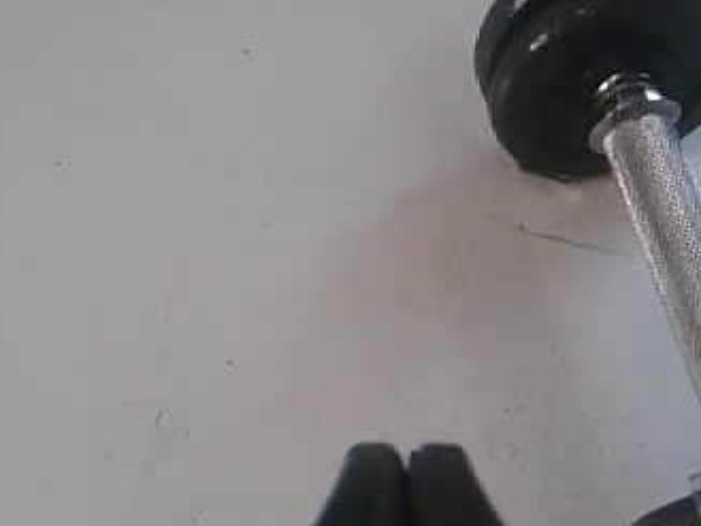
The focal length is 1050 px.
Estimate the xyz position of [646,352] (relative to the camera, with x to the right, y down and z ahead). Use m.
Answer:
(0.105, 0.032, 0.369)

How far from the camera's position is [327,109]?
1.350 feet

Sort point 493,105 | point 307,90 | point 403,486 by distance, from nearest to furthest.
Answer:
point 403,486
point 493,105
point 307,90

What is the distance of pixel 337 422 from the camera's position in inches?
13.91

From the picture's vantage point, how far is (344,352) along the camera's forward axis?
364mm

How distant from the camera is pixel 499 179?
398mm

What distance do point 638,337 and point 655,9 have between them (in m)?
0.116

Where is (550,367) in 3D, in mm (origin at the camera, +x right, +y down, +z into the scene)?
(70, 37, 365)

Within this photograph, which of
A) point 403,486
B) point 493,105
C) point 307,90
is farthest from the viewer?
point 307,90

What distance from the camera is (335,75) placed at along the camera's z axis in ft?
1.378

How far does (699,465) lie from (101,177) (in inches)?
9.32

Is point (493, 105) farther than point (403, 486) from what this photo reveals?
Yes

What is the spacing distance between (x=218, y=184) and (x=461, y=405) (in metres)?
0.123

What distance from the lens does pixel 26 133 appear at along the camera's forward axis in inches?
15.83

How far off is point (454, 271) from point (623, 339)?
0.064m

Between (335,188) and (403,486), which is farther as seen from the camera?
(335,188)

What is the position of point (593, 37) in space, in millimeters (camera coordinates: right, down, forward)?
(77, -72, 330)

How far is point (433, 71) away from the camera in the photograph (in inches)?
16.62

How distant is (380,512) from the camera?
0.323 ft

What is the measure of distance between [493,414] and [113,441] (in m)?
0.126

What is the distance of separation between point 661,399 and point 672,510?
94 millimetres

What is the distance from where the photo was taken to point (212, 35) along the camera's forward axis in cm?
42.7
